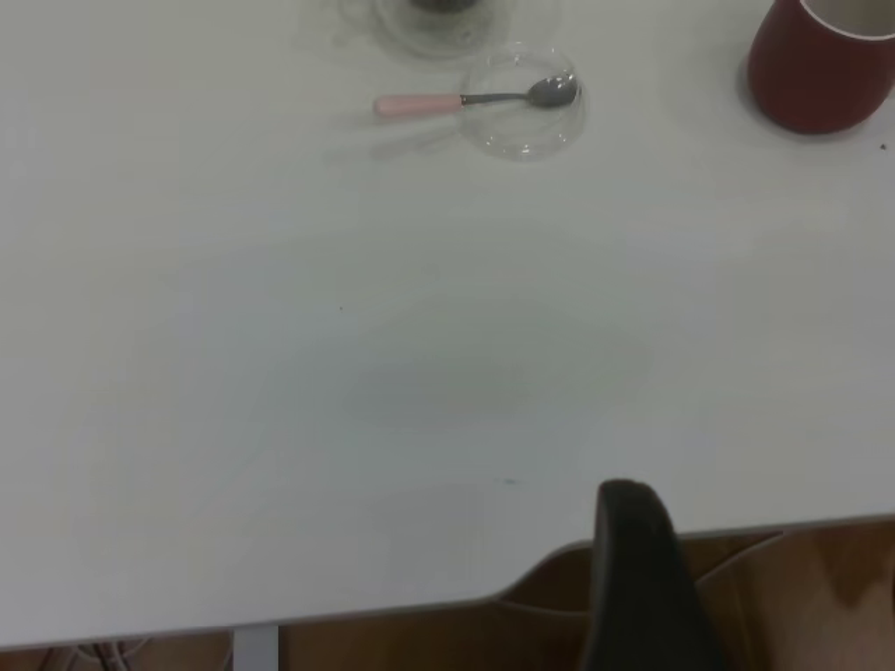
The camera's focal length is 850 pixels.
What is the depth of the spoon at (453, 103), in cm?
57.8
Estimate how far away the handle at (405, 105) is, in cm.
57.0
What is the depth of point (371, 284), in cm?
52.7
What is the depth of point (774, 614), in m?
1.227
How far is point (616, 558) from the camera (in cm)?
10.1
